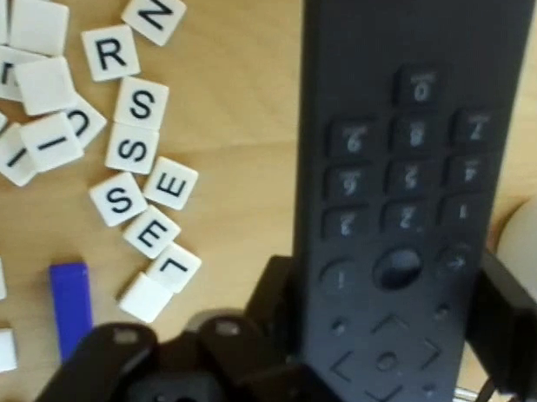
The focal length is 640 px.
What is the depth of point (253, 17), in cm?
26.6
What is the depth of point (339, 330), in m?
0.15
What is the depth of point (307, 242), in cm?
13.6
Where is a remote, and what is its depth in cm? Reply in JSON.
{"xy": [410, 22], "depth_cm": 11.8}
